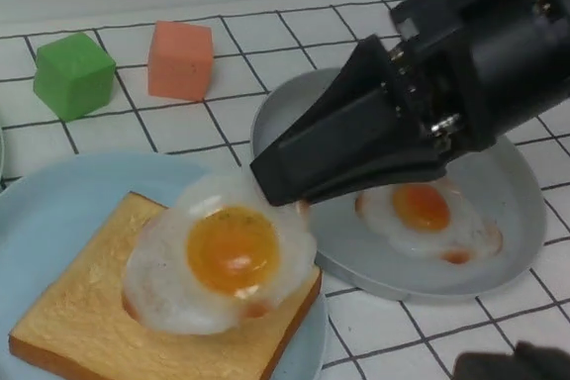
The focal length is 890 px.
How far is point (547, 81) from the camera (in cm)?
32.3
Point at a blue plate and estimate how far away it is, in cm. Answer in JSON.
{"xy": [42, 220], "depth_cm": 48.9}
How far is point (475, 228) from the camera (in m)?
0.546
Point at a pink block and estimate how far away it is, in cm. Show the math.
Location: (182, 51)
Edges: (176, 98), (185, 24)
Size in pixels = √((185 − 176)² + (98 − 24)²) = 75 px
Real size ≈ 4.8 cm
Depth = focal length × real size / size in pixels = 890 × 4.8 / 75 = 57.0 cm
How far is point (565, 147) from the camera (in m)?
0.625
